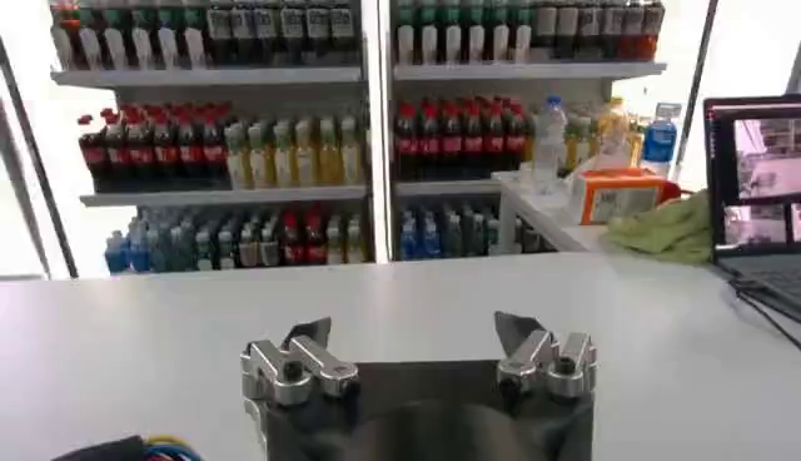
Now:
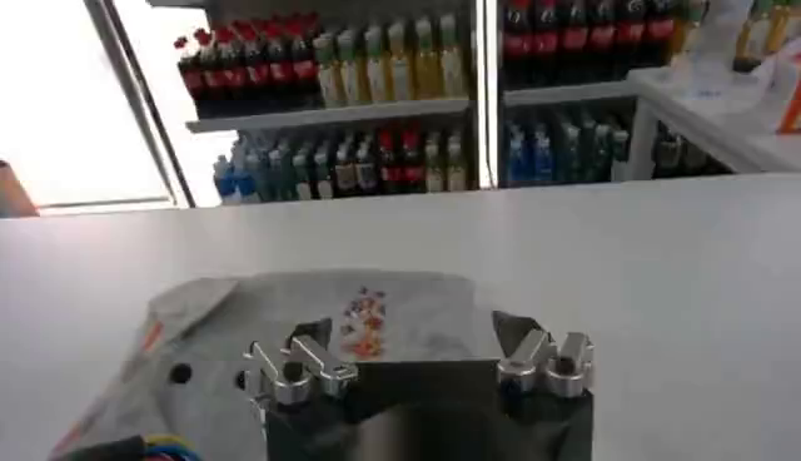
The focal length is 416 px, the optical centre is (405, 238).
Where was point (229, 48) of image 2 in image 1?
[137, 128]
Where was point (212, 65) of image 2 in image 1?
[117, 143]
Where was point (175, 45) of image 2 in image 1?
[79, 122]
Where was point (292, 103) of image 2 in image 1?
[198, 183]
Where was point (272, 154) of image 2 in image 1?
[173, 231]
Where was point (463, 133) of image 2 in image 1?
[362, 217]
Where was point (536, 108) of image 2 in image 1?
[423, 198]
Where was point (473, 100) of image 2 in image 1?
[369, 189]
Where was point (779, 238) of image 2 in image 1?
[567, 297]
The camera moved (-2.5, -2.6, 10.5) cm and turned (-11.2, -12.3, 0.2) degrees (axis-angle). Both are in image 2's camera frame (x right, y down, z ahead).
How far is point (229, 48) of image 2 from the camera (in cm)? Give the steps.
In image 1: (137, 128)
Lens distortion: small
Without the rotation = (137, 128) rotated by (11.2, 12.3, -0.2) degrees = (236, 53)
Shift in x = 236 − 229 = 7 px, too small to triangulate
Depth by eye ≈ 120.1 cm
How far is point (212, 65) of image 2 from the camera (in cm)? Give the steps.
In image 1: (117, 143)
Lens distortion: small
Without the rotation = (117, 143) rotated by (11.2, 12.3, -0.2) degrees = (220, 70)
Shift in x = 220 − 212 = 8 px, too small to triangulate
Depth by eye ≈ 121.6 cm
